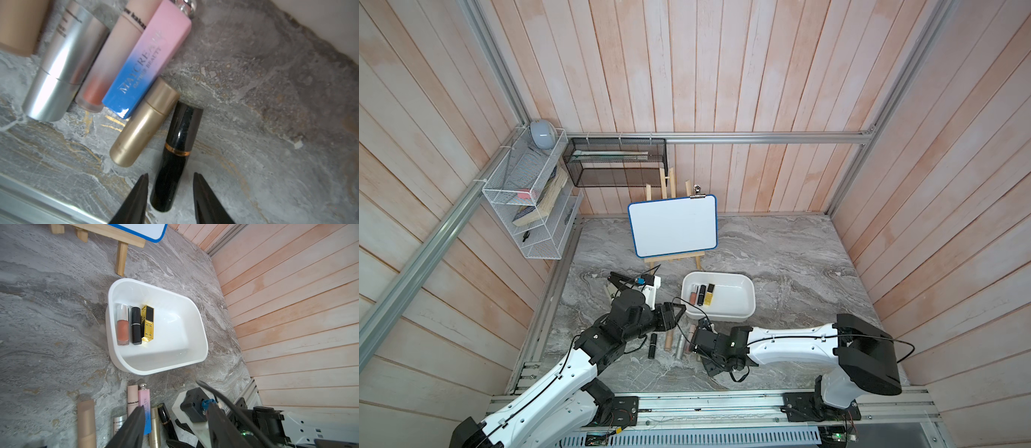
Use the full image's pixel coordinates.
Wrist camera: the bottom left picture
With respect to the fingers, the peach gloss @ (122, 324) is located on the left.
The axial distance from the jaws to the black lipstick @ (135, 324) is 18 cm.
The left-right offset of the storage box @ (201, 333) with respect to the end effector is 7 cm to the right.
